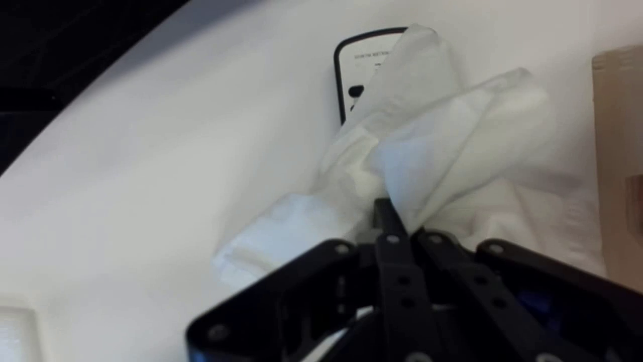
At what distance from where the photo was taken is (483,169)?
14.5 cm

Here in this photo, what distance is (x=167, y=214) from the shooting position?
22.7 cm

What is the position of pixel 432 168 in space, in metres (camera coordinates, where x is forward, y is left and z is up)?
(0.141, -0.041, 0.006)

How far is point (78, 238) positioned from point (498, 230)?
249 mm

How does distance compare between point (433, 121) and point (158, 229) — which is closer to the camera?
point (433, 121)

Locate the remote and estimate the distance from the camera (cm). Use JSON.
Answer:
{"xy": [364, 65], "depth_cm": 18.6}

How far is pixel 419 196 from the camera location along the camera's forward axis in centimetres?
14.2

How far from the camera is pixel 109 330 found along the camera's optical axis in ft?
0.831

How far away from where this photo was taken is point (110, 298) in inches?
9.72

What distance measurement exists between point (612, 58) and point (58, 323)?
36.3cm

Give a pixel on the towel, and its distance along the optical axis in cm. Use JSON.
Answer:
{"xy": [432, 146], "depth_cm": 14.1}

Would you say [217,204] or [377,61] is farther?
[217,204]

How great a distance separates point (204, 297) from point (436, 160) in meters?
0.175

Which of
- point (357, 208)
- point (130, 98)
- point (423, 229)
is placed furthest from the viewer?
point (130, 98)

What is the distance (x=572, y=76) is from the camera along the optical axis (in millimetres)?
183

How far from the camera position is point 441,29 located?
185mm

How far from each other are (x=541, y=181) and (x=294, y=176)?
133 millimetres

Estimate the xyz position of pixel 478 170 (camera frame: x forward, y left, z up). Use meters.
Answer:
(0.145, -0.061, 0.005)

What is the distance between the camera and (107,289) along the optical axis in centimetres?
24.6
